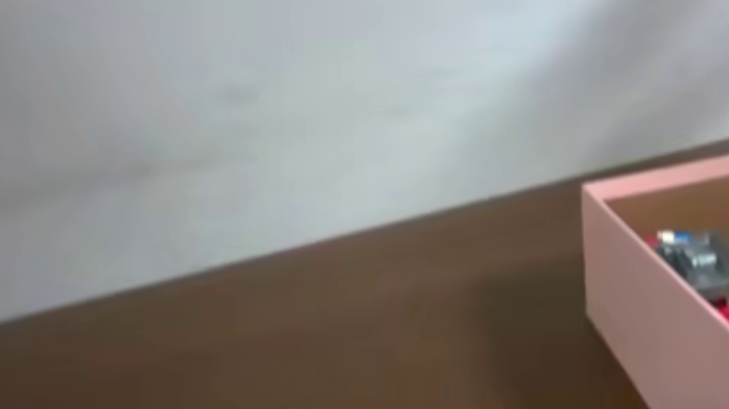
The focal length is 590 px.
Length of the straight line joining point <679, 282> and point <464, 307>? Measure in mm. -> Roughly 213 mm in a straight line.
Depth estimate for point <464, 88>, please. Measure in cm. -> That's 60.6 cm.
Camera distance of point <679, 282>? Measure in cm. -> About 26.6 cm from the camera.
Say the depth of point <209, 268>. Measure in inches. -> The depth is 25.1 in.
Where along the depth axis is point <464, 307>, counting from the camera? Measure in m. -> Its depth is about 0.462 m.
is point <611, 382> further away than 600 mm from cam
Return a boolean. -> false
